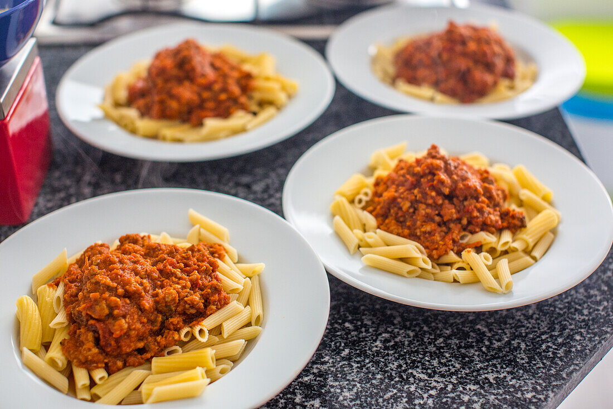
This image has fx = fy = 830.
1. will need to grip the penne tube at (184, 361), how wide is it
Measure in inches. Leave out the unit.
0.5
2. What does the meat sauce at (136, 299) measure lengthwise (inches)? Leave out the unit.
5.4
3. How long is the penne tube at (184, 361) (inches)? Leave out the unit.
1.8
